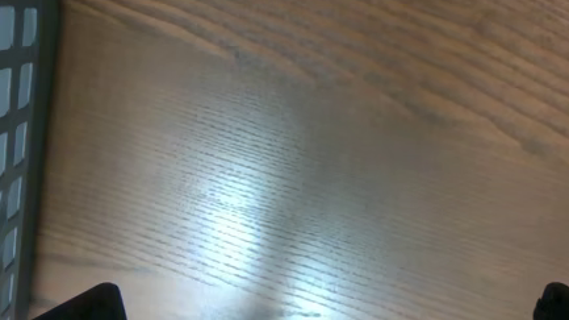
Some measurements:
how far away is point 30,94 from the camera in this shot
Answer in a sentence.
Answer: The camera is 28 cm from point 30,94.
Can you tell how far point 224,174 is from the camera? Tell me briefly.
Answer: About 32 cm.
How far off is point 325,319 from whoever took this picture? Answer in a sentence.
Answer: The depth is 36 cm.
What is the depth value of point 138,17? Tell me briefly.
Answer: Roughly 29 cm from the viewpoint.
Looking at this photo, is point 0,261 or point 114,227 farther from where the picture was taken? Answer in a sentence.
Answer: Point 114,227 is further.
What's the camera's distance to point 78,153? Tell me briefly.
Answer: Depth: 32 cm.
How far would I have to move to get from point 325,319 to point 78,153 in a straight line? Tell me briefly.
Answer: Roughly 23 cm in a straight line.
